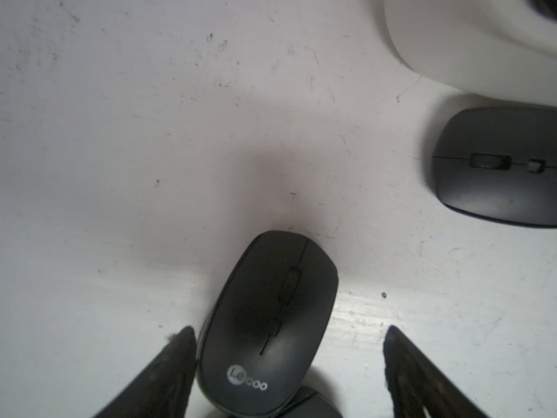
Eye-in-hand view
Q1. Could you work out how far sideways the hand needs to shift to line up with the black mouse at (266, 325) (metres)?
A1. 0.010 m left

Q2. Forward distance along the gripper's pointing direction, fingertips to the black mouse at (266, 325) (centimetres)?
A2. 1.4 cm

